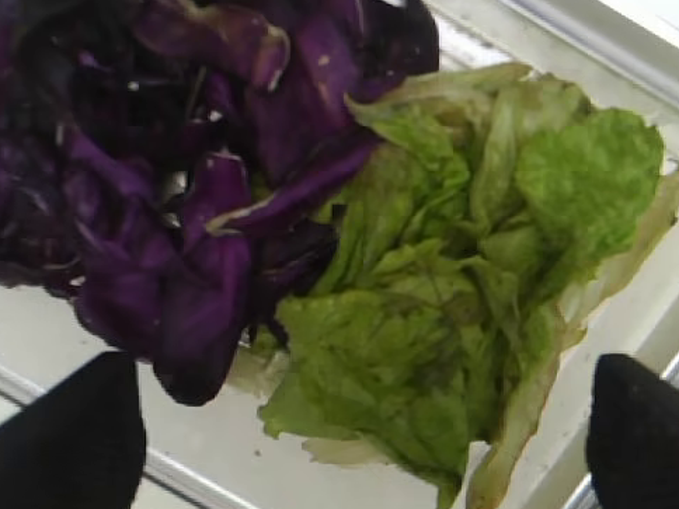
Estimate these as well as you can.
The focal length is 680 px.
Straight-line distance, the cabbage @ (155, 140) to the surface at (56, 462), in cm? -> 9.4
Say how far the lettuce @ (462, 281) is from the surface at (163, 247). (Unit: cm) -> 8.0
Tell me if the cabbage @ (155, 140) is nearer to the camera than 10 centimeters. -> No
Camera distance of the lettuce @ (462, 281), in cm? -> 16.4
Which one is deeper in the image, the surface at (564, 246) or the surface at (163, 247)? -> surface at (163, 247)
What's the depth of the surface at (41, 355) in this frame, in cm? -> 21.7
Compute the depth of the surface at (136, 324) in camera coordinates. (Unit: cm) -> 19.0
